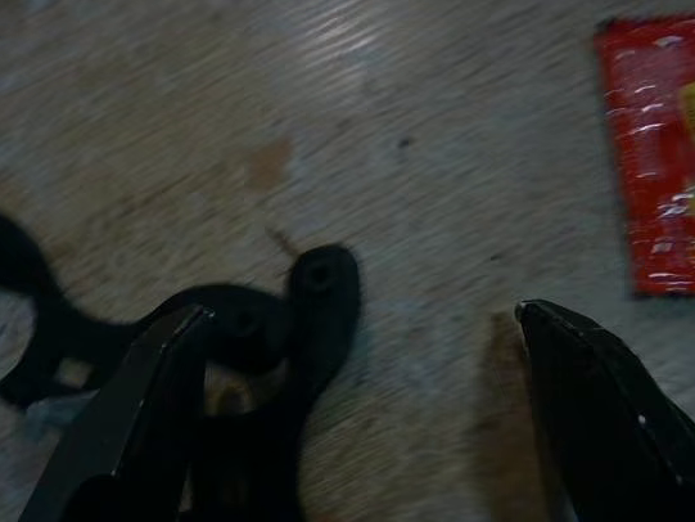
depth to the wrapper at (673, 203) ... 4.6 inches
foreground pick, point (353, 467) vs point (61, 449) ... point (61, 449)
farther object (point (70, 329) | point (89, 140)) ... point (89, 140)
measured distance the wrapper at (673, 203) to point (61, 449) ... 5.0 inches
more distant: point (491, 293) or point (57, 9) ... point (57, 9)
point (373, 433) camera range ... 4.4 inches
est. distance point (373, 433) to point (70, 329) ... 3.0 inches
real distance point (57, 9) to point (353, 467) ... 6.5 inches
